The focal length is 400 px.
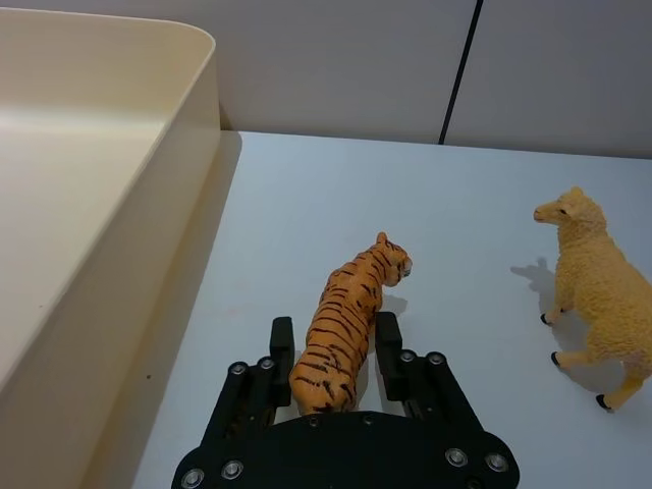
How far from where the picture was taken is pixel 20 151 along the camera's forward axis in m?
0.300

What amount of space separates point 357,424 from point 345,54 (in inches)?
10.50

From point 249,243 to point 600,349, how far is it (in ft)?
0.618

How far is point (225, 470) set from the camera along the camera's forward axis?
0.099 meters

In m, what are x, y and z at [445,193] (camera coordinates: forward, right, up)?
(0.297, 0.089, 0.039)

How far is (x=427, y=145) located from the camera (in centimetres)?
33.3

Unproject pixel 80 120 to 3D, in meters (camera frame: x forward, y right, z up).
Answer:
(0.324, -0.200, 0.102)

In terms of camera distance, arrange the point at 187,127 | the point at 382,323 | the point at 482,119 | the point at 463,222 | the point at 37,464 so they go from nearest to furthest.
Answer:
the point at 37,464 < the point at 382,323 < the point at 187,127 < the point at 463,222 < the point at 482,119

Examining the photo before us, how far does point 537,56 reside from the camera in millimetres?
287

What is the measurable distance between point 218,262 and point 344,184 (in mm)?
109

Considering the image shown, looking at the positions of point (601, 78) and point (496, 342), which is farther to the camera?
point (601, 78)

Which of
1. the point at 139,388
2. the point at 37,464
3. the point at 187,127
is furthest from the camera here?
the point at 187,127

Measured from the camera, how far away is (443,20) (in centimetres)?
27.5

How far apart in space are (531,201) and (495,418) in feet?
0.572

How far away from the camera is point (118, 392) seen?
0.587ft

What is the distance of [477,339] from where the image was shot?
216 mm

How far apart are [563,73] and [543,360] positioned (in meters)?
0.216

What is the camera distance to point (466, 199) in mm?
294

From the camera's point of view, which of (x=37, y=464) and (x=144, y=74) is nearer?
(x=37, y=464)

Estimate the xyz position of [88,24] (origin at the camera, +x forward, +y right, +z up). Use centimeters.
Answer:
(28.6, -17.1, 15.8)

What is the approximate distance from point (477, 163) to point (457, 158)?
0.051 feet

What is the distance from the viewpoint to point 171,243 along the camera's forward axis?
222mm
